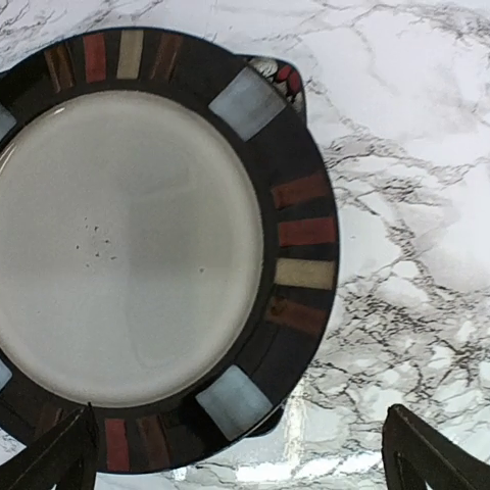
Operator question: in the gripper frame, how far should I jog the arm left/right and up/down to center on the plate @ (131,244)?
5.2 cm left, 2.3 cm up

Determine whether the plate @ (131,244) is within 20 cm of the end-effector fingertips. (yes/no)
Yes

